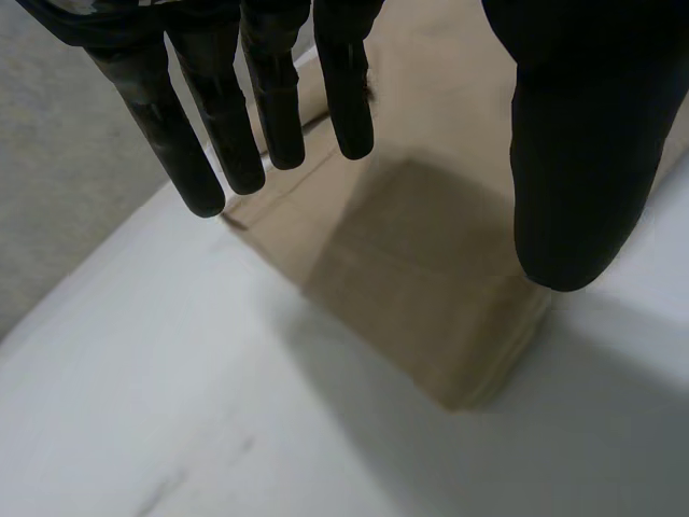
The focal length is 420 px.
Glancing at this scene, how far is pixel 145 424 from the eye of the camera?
8.49 inches

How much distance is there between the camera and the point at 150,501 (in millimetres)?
176

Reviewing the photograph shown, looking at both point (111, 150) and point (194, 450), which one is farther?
point (111, 150)

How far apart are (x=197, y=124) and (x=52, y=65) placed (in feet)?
0.645

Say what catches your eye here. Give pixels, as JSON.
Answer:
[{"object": "shorts", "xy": [431, 280]}]

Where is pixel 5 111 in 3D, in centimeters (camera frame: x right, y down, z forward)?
(-45.0, -20.0, 55.6)

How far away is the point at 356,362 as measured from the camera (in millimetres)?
165

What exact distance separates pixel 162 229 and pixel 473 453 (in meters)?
0.428

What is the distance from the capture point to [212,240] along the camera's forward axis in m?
0.344

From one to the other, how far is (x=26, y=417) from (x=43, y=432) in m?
0.057

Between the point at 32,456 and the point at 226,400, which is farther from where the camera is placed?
the point at 32,456

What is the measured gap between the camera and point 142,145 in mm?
641

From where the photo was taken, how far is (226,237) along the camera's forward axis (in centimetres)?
33.0

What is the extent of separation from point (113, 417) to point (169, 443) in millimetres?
68

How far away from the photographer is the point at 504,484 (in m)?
0.112

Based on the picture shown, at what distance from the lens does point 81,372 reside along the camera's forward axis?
0.316m

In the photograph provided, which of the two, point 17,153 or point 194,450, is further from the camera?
point 17,153

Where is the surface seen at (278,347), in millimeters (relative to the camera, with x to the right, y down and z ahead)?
(-31, 40, 198)
